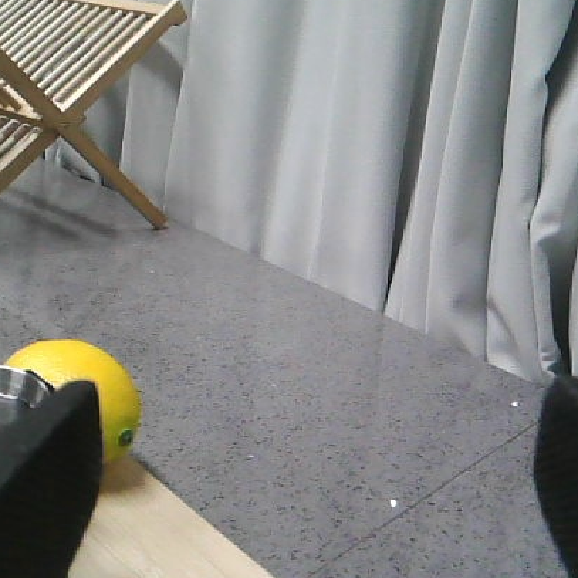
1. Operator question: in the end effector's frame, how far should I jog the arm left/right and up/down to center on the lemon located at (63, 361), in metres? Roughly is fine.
0.14 m left / 0.12 m down
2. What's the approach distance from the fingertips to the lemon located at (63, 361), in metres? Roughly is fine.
About 0.22 m
